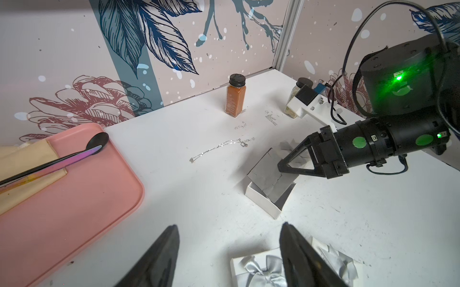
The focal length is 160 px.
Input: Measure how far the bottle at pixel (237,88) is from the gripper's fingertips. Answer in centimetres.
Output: approx 37 cm
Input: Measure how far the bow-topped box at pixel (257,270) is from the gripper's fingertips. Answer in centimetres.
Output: approx 16 cm
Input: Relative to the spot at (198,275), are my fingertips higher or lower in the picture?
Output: higher
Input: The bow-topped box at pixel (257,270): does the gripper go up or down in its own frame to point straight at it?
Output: down
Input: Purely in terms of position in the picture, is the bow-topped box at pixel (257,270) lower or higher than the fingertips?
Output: lower
